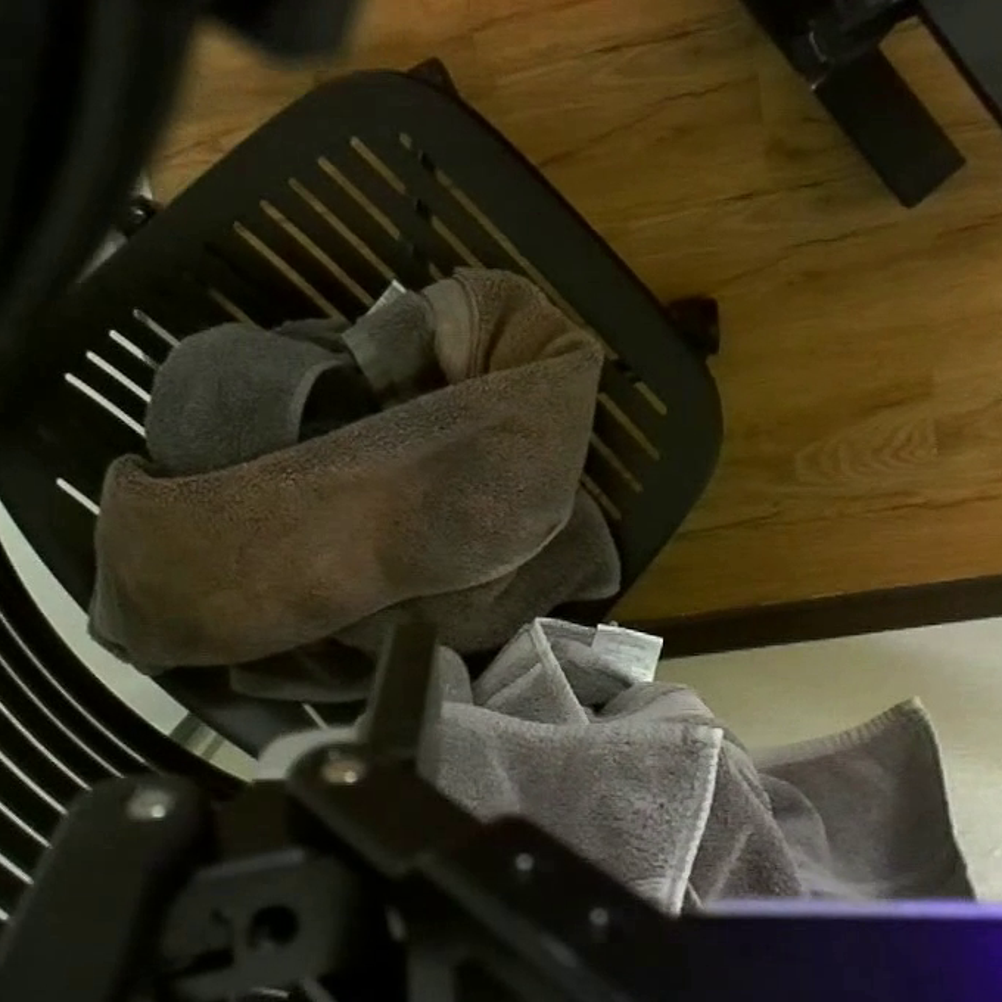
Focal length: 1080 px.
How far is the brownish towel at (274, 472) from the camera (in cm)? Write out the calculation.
True span ≈ 33.5 cm
Opposite edges: (105, 483), (583, 454)
Span in pixels = √((583 − 105)² + (483 − 454)²) = 479 px
Depth = focal length × true span ÷ span in pixels = 1080 × 33.5 ÷ 479 = 75.5 cm
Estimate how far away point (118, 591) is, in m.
0.806
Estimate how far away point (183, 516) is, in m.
0.737
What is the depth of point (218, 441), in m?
0.716
